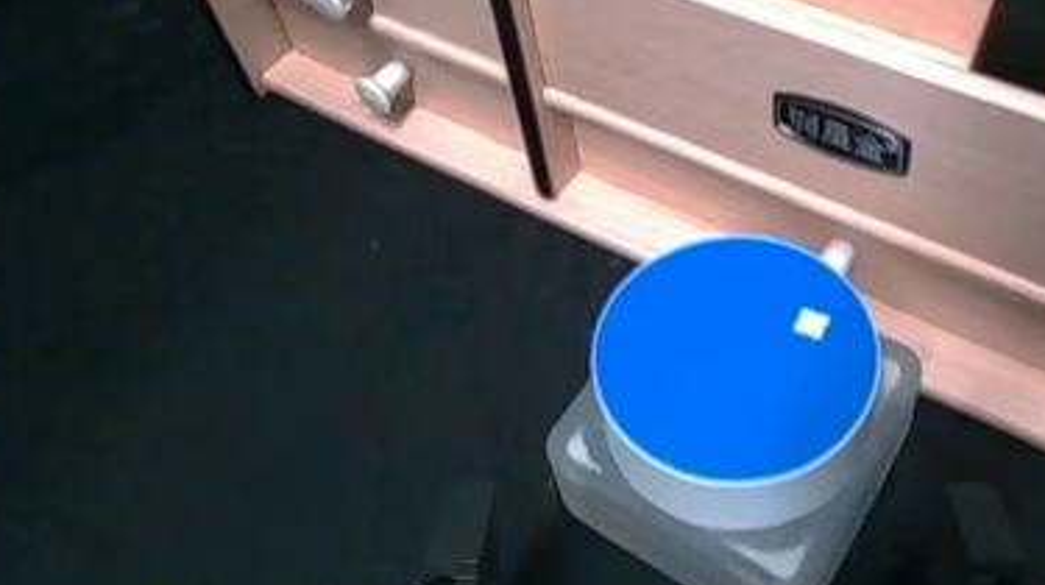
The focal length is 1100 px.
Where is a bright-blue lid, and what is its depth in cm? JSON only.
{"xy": [734, 349], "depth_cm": 20.3}
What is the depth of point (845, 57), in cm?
20.5
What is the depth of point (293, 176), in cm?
31.4
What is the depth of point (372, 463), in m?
0.253
